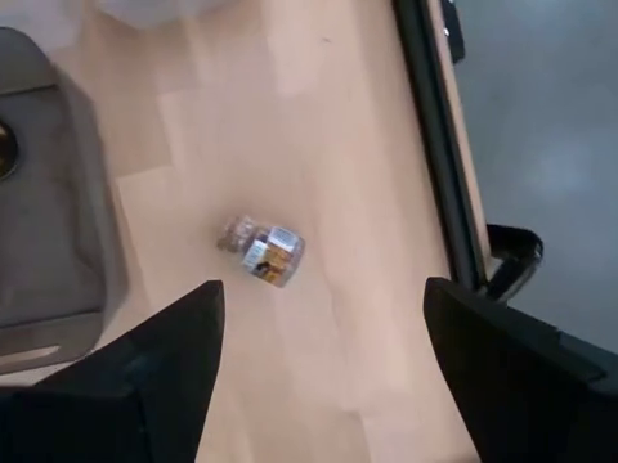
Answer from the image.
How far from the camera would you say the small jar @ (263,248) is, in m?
0.293
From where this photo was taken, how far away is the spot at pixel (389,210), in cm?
34.6
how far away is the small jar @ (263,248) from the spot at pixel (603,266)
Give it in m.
1.391
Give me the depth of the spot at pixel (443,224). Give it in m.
0.350
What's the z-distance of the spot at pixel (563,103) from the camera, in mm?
1280
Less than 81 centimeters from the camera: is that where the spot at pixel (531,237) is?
Yes
